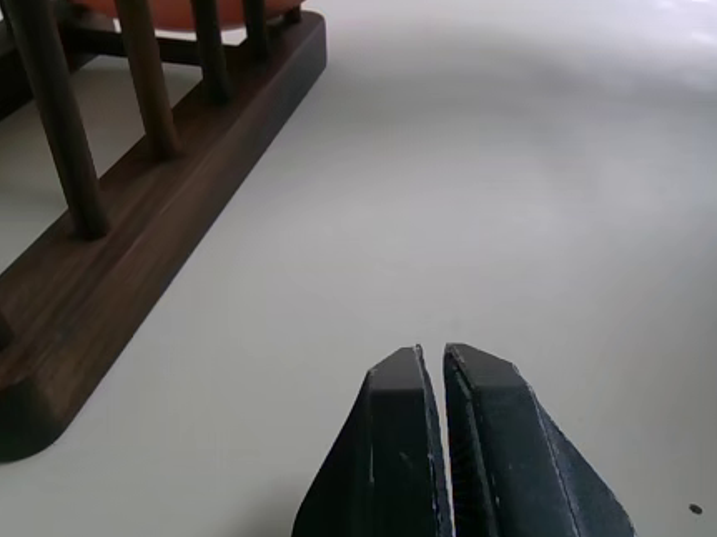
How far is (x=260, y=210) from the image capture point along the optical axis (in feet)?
0.677

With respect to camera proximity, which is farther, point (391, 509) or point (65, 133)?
point (65, 133)

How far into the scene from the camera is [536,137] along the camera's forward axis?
0.242 metres

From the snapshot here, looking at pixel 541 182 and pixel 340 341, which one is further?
pixel 541 182

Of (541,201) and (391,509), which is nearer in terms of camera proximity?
(391,509)

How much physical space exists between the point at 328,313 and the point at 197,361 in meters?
0.035

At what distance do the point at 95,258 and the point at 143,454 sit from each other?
0.045 metres

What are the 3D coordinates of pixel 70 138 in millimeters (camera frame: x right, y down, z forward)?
(-61, -27, 140)

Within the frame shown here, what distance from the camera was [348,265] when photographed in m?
0.186

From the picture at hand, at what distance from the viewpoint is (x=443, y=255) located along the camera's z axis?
188 mm

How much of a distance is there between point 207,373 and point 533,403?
9.7 centimetres

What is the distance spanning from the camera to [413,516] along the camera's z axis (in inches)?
2.40

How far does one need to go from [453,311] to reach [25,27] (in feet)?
0.369

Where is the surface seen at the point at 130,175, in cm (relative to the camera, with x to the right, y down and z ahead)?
(-5.9, -2.4, 17.3)

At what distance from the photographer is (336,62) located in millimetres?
288

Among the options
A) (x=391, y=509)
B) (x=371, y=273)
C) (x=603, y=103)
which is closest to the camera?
(x=391, y=509)

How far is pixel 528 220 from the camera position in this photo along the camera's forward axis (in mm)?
202

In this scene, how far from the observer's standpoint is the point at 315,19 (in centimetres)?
25.8

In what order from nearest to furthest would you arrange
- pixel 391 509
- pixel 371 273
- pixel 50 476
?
pixel 391 509, pixel 50 476, pixel 371 273

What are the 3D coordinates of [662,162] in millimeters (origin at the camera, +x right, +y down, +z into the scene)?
(108, -38, 231)

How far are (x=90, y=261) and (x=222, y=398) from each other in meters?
0.042

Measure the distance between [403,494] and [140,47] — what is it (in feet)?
0.444

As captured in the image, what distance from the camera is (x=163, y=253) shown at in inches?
6.59
